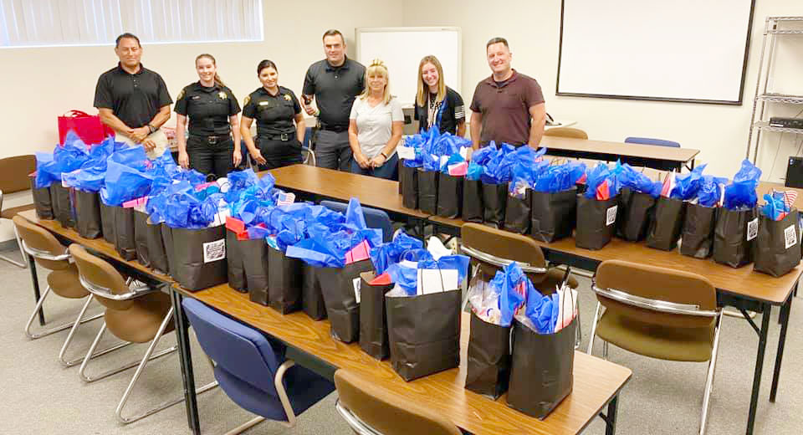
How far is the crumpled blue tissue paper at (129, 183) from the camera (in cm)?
260.9
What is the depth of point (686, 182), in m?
2.553
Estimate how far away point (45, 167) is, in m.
3.199
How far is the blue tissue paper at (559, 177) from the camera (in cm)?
268.8
